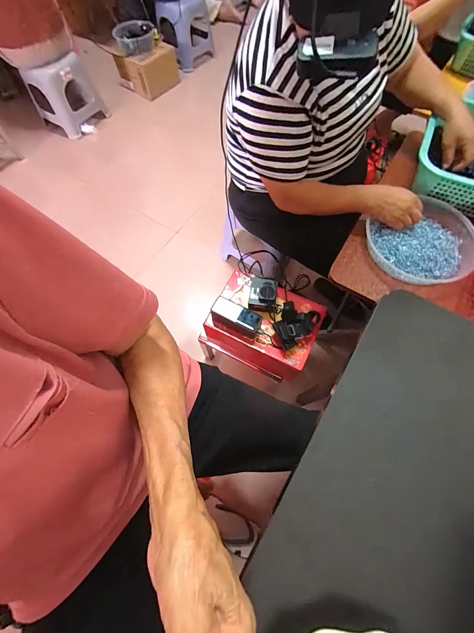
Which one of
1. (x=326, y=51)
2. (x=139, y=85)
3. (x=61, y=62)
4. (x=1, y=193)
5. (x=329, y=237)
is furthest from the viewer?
(x=139, y=85)

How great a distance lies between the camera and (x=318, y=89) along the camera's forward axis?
483 millimetres

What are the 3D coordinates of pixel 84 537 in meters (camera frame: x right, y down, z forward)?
(-0.164, 0.236, 0.291)

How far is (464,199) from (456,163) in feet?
0.319

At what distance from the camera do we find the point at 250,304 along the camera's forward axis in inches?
28.31

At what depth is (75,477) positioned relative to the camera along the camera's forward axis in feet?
0.754

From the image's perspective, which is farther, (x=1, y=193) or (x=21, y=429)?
(x=21, y=429)

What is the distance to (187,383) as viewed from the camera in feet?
1.357

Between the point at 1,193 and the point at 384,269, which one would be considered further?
the point at 384,269

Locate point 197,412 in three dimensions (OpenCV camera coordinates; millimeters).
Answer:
(-59, 144, 409)

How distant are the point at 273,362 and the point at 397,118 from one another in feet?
4.981

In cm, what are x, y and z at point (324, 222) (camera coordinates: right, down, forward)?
(24.2, -26.0, 75.2)

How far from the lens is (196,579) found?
0.166 metres

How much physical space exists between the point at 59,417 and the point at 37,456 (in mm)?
27

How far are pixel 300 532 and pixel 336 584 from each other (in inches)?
2.06

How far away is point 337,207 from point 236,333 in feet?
1.243

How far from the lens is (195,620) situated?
15.4 centimetres

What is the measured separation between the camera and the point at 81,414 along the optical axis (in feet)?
0.688

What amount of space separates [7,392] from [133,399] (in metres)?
0.134

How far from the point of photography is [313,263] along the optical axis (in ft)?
2.767

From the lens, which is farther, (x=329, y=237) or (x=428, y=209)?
(x=329, y=237)

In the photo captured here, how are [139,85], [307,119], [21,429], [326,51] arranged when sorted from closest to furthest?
[21,429] → [326,51] → [307,119] → [139,85]

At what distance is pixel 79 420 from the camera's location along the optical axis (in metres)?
0.209
